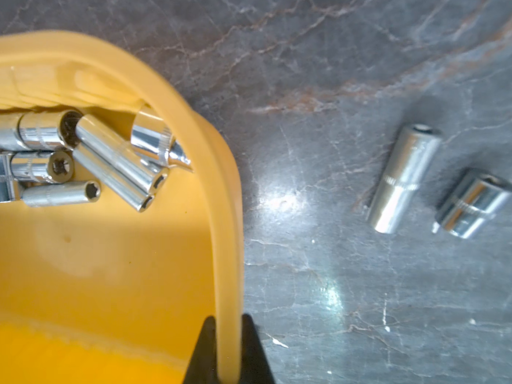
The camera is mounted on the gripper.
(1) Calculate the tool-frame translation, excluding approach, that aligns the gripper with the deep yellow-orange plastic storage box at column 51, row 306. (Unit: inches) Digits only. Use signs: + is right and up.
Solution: [-4.9, -2.4]
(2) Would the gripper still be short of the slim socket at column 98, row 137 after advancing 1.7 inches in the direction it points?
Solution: yes
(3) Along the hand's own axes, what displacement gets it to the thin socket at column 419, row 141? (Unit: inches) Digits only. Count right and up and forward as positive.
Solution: [3.0, 2.3, 1.4]
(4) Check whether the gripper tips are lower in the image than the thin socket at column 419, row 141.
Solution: yes
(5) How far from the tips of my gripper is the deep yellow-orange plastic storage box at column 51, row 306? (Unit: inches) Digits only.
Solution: 5.9
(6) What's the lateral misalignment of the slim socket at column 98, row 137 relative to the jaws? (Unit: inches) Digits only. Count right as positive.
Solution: -2.5
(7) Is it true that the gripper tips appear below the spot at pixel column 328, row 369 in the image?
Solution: no
